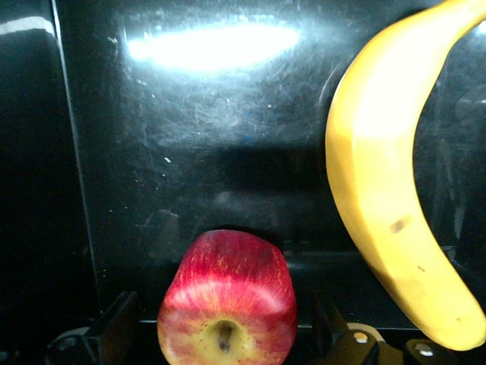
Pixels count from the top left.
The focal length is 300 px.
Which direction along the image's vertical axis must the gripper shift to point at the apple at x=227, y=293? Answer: Up
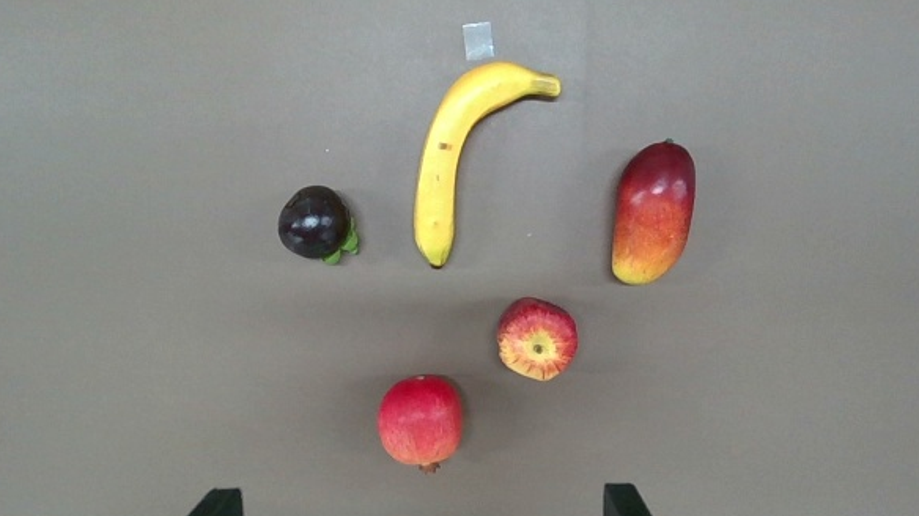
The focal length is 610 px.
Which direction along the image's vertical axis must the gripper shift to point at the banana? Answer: Up
